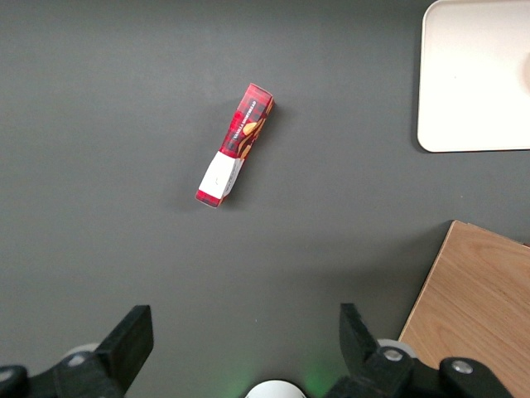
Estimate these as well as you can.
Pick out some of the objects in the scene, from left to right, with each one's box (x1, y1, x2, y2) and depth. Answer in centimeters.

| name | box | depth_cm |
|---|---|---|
| red white snack box | [195, 84, 274, 207] | 52.0 |
| white tray | [417, 0, 530, 152] | 58.8 |

